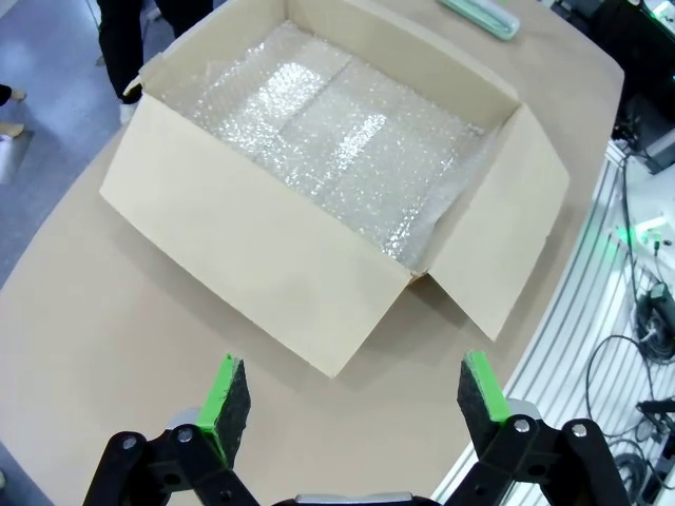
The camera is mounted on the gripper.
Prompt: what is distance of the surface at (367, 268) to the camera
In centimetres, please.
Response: 33.1 cm

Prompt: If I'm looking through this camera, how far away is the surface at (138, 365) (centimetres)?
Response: 37.8 cm

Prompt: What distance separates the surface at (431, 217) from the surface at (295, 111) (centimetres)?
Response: 21.6 cm

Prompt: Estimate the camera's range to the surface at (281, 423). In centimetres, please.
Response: 38.0 cm

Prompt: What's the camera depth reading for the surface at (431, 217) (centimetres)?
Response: 40.2 cm

